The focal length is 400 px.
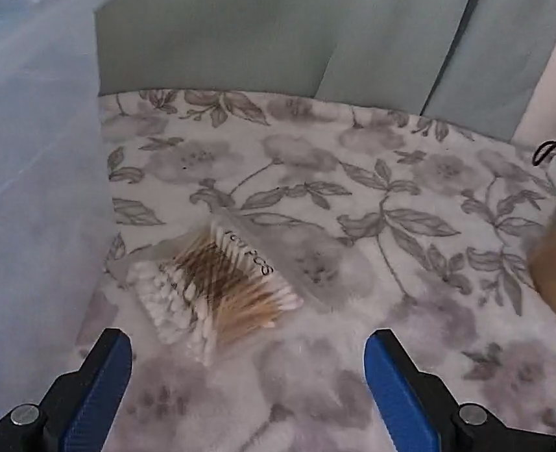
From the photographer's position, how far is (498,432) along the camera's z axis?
0.065 metres

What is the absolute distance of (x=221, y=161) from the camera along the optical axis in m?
0.307

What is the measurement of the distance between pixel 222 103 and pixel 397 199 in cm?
18.2

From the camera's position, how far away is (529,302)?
23.8 cm

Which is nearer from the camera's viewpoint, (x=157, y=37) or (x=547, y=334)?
(x=547, y=334)

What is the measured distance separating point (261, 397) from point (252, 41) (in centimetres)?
28.8

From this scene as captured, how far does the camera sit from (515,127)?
390 millimetres

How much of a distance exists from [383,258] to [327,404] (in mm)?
107

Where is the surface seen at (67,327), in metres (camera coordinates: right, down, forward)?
(-0.106, 0.052, 0.177)

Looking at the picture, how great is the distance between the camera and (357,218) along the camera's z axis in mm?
277

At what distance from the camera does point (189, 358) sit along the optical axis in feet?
0.627

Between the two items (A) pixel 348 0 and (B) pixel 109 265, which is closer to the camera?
(B) pixel 109 265

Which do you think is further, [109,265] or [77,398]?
[109,265]

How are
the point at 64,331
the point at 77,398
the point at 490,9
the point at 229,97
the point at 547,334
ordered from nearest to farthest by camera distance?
the point at 77,398, the point at 64,331, the point at 547,334, the point at 490,9, the point at 229,97

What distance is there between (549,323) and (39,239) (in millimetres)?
307

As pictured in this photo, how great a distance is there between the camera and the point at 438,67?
32.1cm

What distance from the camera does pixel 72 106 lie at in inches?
5.60

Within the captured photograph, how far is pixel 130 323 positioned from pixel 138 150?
160 mm

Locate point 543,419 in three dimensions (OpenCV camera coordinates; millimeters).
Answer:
(161, 112, 176)

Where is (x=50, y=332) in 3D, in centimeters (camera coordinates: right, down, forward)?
(-10.4, 4.9, 15.6)

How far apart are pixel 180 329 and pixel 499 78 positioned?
367mm

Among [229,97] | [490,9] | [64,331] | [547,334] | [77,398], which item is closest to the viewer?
[77,398]

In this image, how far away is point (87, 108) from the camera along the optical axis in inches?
6.26
